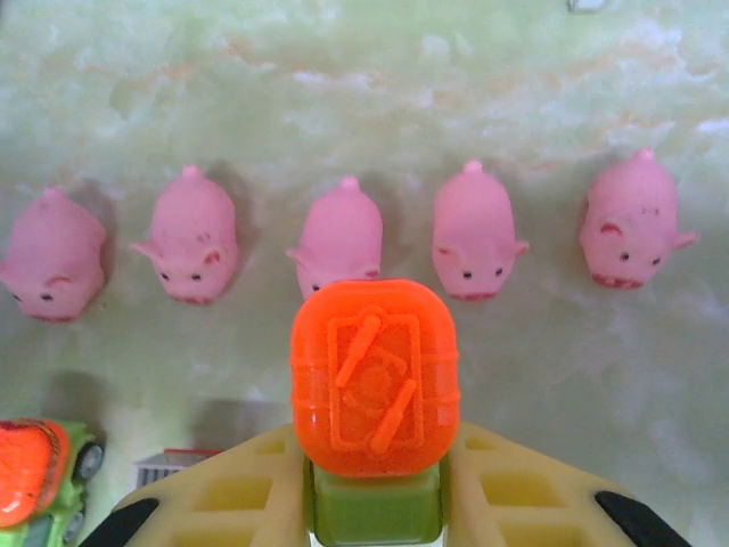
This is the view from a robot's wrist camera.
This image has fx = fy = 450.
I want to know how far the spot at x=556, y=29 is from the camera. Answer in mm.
Somewhere near 201 mm.

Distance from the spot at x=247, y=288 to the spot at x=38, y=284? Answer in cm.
Close to 7.2 cm.

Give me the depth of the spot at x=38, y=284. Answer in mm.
156 mm or so.

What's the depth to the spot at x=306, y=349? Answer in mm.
The depth is 69 mm.

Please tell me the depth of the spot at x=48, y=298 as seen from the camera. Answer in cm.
I'd estimate 15.9 cm.

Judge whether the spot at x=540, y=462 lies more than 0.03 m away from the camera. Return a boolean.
True

